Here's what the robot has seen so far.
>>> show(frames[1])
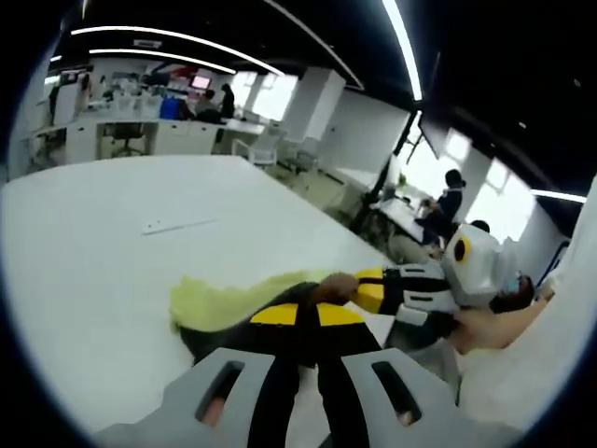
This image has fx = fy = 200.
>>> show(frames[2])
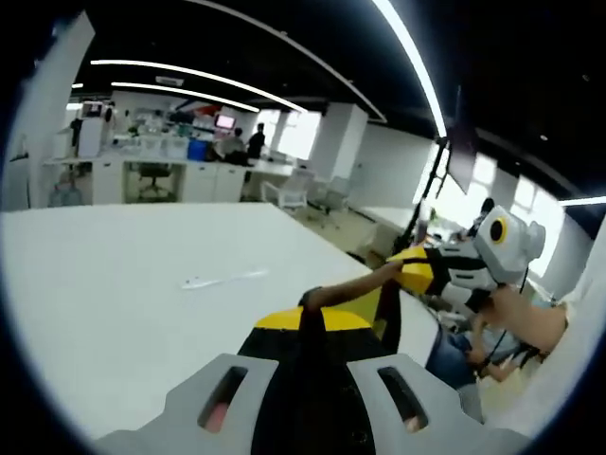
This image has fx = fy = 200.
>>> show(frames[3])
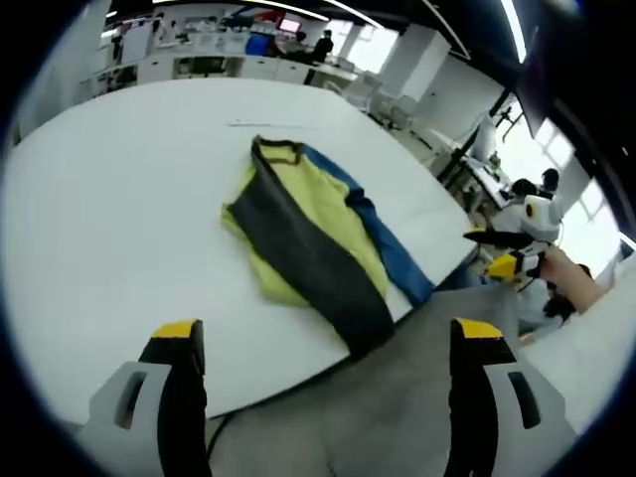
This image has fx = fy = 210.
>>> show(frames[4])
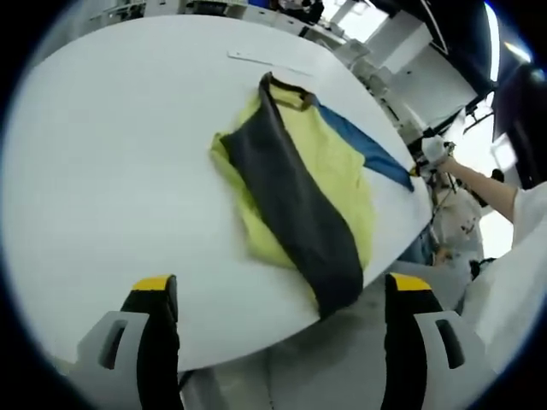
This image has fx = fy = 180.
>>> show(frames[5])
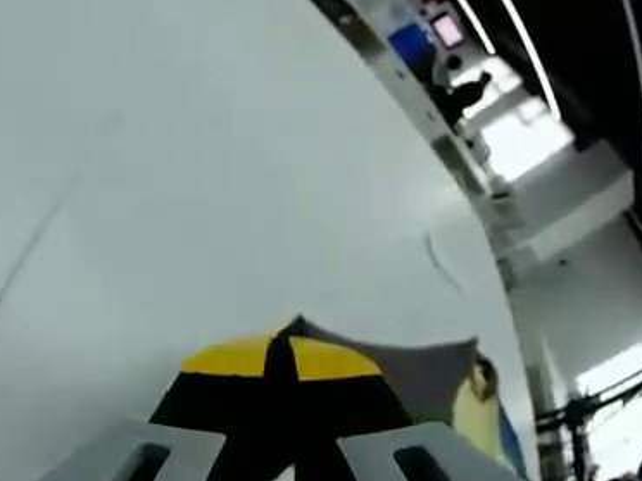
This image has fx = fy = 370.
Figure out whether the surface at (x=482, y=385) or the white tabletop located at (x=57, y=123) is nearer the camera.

white tabletop located at (x=57, y=123)

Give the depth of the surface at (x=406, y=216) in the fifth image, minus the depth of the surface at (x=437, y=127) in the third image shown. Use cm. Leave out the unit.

-334.4

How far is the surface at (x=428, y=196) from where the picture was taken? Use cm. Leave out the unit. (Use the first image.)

388.3

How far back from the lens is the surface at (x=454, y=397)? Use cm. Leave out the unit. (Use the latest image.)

38.9

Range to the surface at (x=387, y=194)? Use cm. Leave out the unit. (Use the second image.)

459.9

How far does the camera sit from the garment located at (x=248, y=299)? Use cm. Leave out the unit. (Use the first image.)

34.9

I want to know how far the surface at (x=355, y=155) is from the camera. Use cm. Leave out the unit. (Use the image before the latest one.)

34.1

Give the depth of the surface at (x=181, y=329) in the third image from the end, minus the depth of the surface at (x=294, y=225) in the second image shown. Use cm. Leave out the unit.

-104.7

